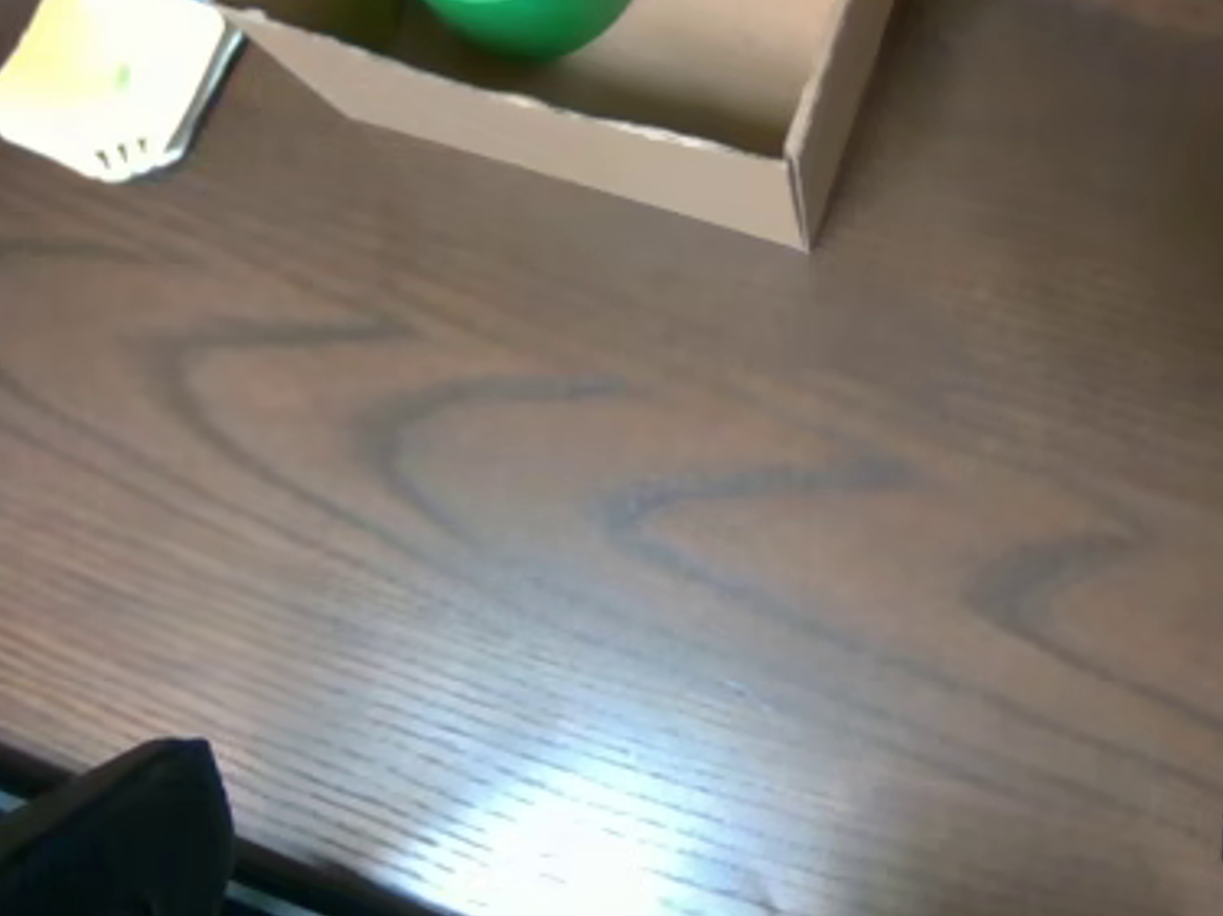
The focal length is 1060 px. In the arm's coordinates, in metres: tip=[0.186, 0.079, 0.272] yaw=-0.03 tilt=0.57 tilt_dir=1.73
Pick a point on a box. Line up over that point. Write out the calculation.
Box: pixel (706, 63)
Spot straight below the gripper: (820, 632)
Gap right in the picture ≈ -0.041 m
Gap up in the picture ≈ 0.211 m
Picture right, in the arm's axes = (cos(yaw), sin(yaw)) = (cos(-0.03), sin(-0.03)) = (1.000, -0.030)
Picture up, in the arm's axes = (-sin(yaw), cos(yaw)) = (0.030, 1.000)
Move = gap right × picture right + gap up × picture up = -0.041 × (1.000, -0.030) + 0.211 × (0.030, 1.000) = (-0.035, 0.212) m
Target = tip + move = (0.186, 0.079) + (-0.035, 0.212) = (0.151, 0.291) m
Length of the move = √((-0.035)² + 0.212²) = 0.215 m
Lined up already (within 0.02 m)? 0.215 ≥ 0.02, so no
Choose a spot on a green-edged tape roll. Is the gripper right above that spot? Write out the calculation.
Green-edged tape roll: pixel (539, 11)
Spot straight below the gripper: (820, 632)
Gap right in the picture ≈ -0.093 m
Gap up in the picture ≈ 0.213 m
Picture right, in the arm's axes = (cos(yaw), sin(yaw)) = (cos(-0.03), sin(-0.03)) = (1.000, -0.030)
Picture up, in the arm's axes = (-sin(yaw), cos(yaw)) = (0.030, 1.000)
Move = gap right × picture right + gap up × picture up = -0.093 × (1.000, -0.030) + 0.213 × (0.030, 1.000) = (-0.087, 0.216) m
Target = tip + move = (0.186, 0.079) + (-0.087, 0.216) = (0.099, 0.295) m
Length of the move = √((-0.087)² + 0.216²) = 0.233 m
Lined up (within 0.02 m)? 0.233 ≥ 0.02, so no
